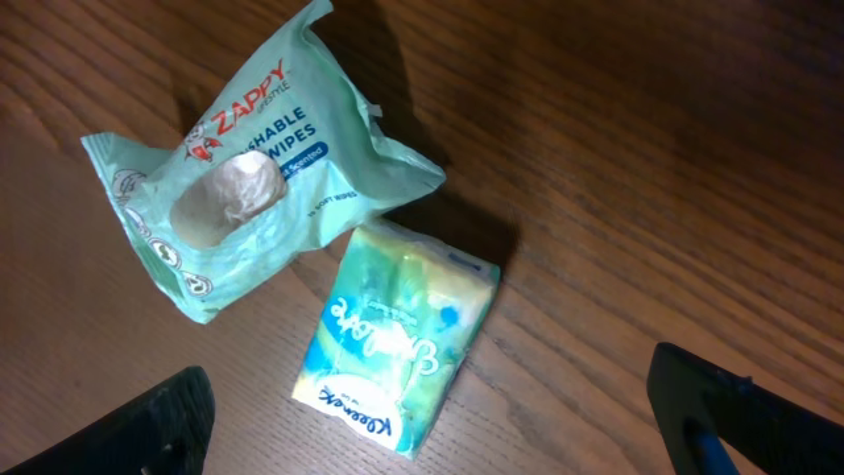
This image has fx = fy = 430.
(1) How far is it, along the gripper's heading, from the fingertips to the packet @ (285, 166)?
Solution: About 6 cm.
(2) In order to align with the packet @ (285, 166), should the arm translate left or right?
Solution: From what I can see, left.
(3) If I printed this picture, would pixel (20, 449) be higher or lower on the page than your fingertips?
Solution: In the picture, pixel (20, 449) appears lower than the fingertips.
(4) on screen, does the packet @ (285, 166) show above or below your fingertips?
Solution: In the camera image, the packet @ (285, 166) is above the fingertips.
